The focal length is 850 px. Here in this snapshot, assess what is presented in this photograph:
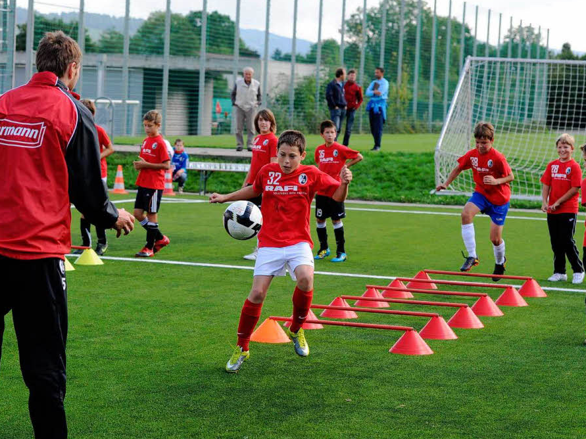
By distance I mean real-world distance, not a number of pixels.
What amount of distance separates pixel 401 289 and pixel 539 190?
1382 cm

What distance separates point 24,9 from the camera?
79.9 feet

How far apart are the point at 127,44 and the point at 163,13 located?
1886 millimetres

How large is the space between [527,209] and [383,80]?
804cm

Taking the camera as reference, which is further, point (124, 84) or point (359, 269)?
point (124, 84)

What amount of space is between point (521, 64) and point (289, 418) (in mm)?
25700

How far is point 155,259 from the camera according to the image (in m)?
11.7

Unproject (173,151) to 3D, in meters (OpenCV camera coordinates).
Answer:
(-3.08, -1.75, 21.85)

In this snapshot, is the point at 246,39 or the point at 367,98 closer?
the point at 246,39

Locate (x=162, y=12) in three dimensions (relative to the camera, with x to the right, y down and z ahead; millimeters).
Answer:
(-4278, -6819, 27938)

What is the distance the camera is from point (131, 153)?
925 inches

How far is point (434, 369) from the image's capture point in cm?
629

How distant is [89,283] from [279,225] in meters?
3.88

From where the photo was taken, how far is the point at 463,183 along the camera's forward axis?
20.6m

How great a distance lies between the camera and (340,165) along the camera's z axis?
40.0 ft

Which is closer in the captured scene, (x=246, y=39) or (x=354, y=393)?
(x=354, y=393)

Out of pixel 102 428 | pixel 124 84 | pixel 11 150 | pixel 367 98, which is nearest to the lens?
pixel 11 150

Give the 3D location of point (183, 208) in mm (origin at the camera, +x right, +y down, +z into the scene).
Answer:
(-2352, -233, 18270)

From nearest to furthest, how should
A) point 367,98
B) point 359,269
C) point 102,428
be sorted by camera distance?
point 102,428 < point 359,269 < point 367,98

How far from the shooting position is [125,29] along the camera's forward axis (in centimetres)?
2690

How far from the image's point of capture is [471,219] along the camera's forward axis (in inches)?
430

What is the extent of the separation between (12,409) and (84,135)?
2.10 m

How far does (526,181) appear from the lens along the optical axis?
20.8 metres
